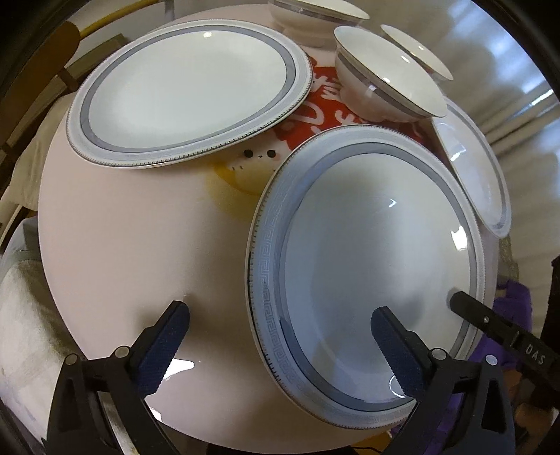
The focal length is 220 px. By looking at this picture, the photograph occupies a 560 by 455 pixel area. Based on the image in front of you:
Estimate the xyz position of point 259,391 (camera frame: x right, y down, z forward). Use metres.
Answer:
(-0.012, 0.082, 0.102)

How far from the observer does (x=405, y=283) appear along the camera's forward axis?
123mm

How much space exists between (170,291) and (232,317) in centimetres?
3.6

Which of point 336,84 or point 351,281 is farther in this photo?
point 336,84

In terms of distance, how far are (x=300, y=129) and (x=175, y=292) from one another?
0.412 feet

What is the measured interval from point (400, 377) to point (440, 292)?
0.305ft

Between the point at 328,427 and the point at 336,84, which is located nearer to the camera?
the point at 328,427

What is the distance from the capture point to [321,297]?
0.354 ft

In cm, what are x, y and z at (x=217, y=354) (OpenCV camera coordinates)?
(-3.3, 5.9, 10.2)

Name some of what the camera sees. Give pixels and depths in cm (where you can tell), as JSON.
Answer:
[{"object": "small plate", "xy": [470, 172]}, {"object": "big plate", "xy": [368, 255], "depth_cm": 11.9}]

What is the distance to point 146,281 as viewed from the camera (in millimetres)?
102

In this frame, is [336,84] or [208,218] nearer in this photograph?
[208,218]

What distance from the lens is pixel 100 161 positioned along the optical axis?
76mm

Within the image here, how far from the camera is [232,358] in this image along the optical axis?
4.06 inches

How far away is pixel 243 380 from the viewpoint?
0.334 ft

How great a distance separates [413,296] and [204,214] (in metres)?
0.139

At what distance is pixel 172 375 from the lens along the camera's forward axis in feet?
0.311

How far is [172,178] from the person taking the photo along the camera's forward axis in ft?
0.373
